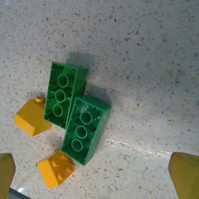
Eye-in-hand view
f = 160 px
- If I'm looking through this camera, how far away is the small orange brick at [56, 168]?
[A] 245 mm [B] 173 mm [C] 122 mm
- B
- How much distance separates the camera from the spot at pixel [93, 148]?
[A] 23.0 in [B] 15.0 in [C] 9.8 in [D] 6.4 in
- D
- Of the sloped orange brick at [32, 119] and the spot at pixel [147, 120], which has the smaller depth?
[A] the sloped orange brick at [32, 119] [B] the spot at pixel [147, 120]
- B
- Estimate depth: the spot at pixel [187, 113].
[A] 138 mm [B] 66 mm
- A
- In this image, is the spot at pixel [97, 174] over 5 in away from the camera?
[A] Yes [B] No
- A
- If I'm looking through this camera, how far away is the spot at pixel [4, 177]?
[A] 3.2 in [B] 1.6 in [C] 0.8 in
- A
